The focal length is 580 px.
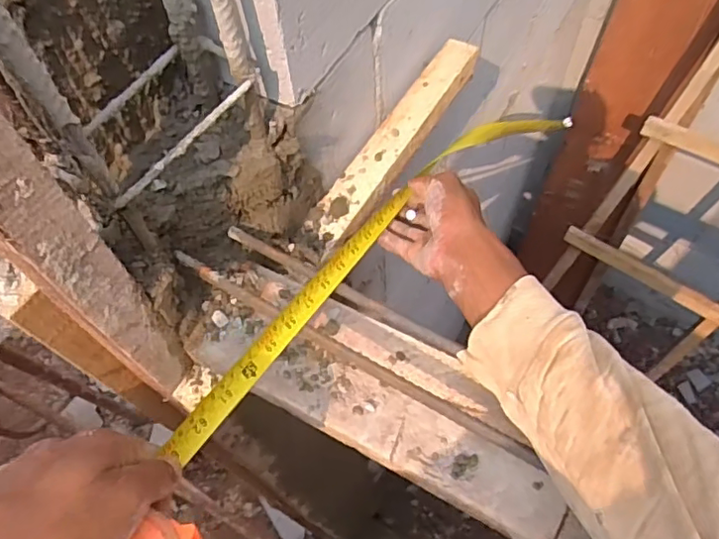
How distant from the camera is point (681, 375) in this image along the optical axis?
2.451m

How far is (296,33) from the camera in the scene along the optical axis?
16.59 inches

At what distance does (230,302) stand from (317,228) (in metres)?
0.124

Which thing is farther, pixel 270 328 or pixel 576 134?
pixel 576 134

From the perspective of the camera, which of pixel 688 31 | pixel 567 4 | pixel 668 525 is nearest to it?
pixel 668 525

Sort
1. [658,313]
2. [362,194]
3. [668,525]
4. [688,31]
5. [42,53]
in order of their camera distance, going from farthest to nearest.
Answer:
[658,313]
[688,31]
[362,194]
[42,53]
[668,525]

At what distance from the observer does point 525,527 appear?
38.4cm

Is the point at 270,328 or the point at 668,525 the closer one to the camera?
the point at 668,525

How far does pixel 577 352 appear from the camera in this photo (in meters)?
0.356

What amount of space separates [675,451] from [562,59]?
171.8 cm

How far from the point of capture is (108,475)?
26.5 centimetres

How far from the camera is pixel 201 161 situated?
0.465 m

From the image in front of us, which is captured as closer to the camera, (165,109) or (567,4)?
(165,109)

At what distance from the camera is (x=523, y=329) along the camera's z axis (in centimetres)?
38.3

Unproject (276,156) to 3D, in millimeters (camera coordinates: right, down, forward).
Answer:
(-68, -93, 473)

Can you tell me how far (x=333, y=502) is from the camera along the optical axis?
2.314m

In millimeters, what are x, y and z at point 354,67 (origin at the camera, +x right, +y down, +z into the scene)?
(-5, -187, 536)

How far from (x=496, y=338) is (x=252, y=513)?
208.5 cm

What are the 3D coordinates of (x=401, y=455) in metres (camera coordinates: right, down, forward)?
(0.030, 0.134, 0.416)

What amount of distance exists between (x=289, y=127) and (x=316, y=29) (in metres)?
0.078

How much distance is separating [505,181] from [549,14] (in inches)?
23.81

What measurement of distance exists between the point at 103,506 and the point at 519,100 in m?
1.871

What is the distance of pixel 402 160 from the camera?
2.001 feet
